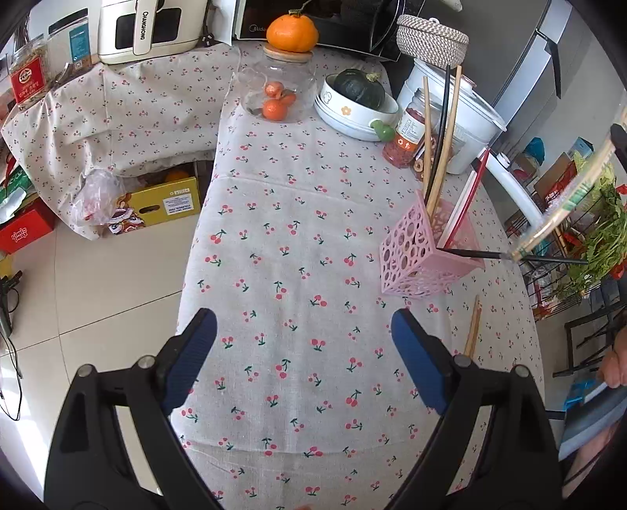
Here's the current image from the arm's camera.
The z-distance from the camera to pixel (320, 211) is 29.8 cm.
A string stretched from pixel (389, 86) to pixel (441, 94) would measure 36.8 cm.
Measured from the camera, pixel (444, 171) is 18.4 cm away.
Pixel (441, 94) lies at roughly 30.4 cm from the camera.
